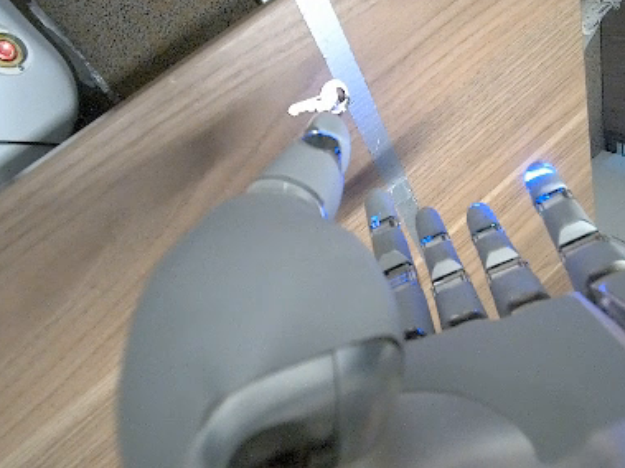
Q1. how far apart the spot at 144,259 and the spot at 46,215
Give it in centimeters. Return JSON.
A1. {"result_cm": 4.9}

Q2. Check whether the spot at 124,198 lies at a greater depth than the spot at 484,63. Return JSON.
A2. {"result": false}

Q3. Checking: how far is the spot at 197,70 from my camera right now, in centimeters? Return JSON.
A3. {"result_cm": 21.6}

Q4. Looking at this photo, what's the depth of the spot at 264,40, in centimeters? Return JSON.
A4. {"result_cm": 21.9}

